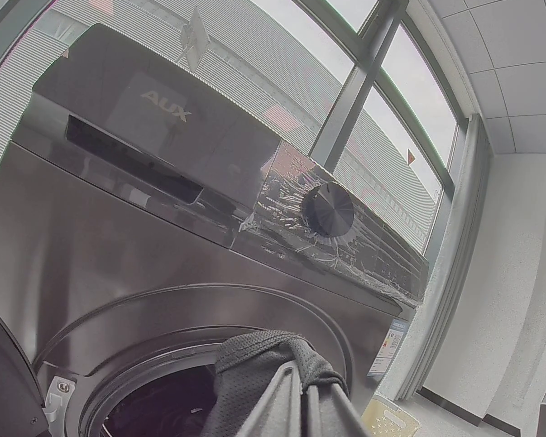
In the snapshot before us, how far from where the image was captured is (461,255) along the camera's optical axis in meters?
1.632

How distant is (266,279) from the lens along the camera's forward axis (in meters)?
0.228

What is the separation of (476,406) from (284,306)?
2.496m

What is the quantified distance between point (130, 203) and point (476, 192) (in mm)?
2558

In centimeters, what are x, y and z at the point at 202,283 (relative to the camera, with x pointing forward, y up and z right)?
(20.2, -5.7, -6.3)

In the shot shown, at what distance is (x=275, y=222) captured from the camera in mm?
218

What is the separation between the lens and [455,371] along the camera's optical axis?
1483 millimetres

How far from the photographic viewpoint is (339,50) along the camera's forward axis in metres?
1.159

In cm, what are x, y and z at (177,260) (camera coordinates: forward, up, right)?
(18.9, -3.4, -8.0)

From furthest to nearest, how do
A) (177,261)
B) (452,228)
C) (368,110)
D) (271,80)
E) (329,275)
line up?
(452,228), (368,110), (271,80), (329,275), (177,261)

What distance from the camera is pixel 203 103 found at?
18.9cm

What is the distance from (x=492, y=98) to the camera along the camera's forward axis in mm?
1477

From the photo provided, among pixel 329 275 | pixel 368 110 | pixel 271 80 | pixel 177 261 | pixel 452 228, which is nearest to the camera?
pixel 177 261

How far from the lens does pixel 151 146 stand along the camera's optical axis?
0.538 feet

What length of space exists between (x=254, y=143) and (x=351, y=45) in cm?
135.7

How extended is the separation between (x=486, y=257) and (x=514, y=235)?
0.368m

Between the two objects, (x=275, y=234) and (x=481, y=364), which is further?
(x=481, y=364)

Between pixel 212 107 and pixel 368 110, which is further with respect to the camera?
pixel 368 110

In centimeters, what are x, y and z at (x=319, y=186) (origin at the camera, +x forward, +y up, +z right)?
(23.8, 3.3, 4.7)

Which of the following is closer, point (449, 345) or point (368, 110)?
point (368, 110)

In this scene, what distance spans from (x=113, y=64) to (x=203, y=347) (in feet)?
0.858

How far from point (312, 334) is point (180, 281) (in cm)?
17.4

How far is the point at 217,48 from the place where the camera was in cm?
88.9
